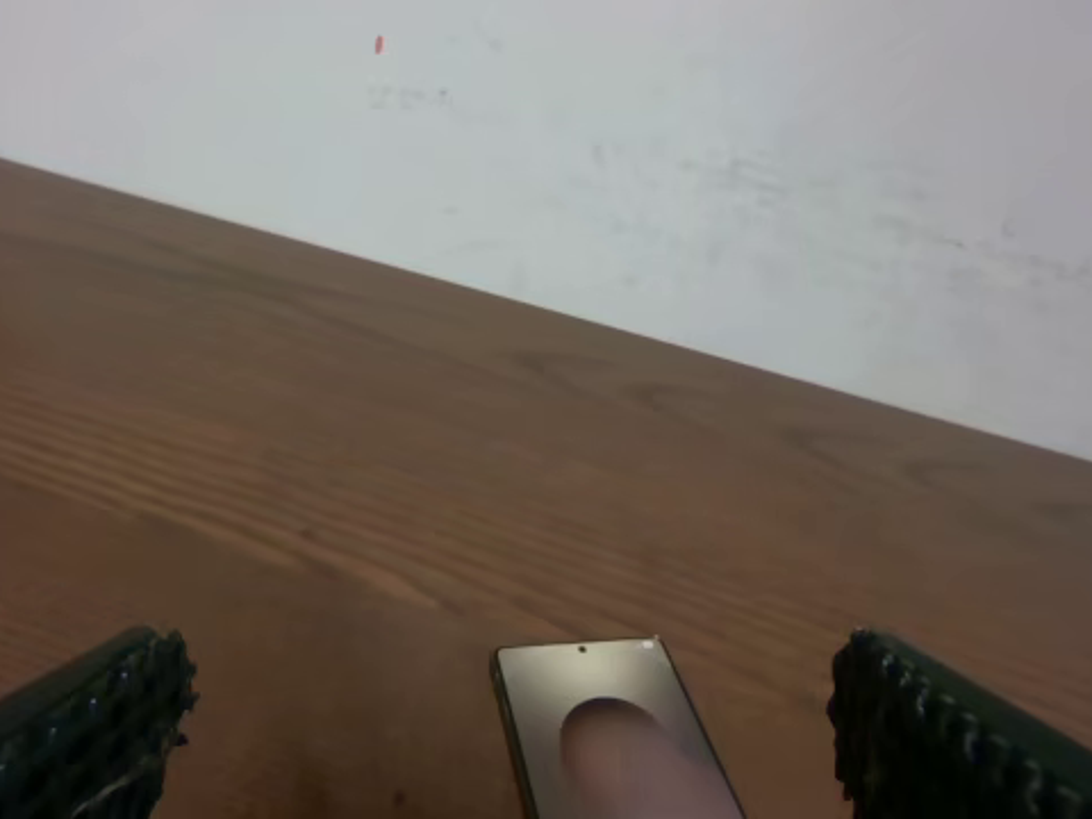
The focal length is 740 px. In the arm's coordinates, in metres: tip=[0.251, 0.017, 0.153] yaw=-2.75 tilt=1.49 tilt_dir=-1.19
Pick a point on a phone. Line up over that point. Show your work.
Phone: pixel (615, 760)
Where the gripper would land: below the picture
Gap right in the picture: about 0.075 m
Gap up in the picture: about 0.099 m
Picture right, in the arm's axes = (cos(yaw), sin(yaw)) = (cos(-2.75), sin(-2.75)) = (-0.924, -0.382)
Picture up, in the arm's axes = (-sin(yaw), cos(yaw)) = (0.382, -0.924)
Move = gap right * picture right + gap up * picture up = 0.075 * (-0.924, -0.382) + 0.099 * (0.382, -0.924) = (-0.031, -0.120) m
Goal = tip + move = (0.251, 0.017) + (-0.031, -0.120) = (0.220, -0.103) m
Length of the move = sqrt((-0.031)^2 + (-0.120)^2) = 0.124 m
Lined up to begin with (within 0.02 m)? 0.124 >= 0.02, so no
